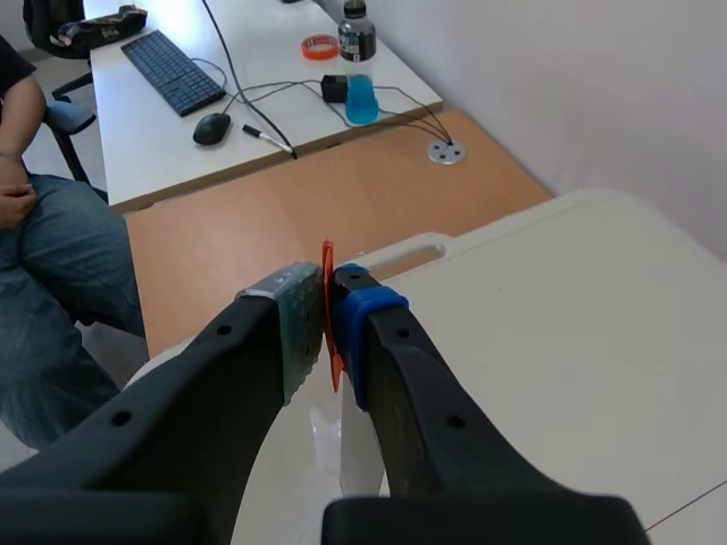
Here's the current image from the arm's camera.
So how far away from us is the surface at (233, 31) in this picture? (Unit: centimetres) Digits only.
118.3
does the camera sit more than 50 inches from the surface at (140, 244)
no
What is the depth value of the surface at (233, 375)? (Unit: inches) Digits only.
3.3
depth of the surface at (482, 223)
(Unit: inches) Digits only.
29.4
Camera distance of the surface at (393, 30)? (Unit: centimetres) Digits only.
106.8
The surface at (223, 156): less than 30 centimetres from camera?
no
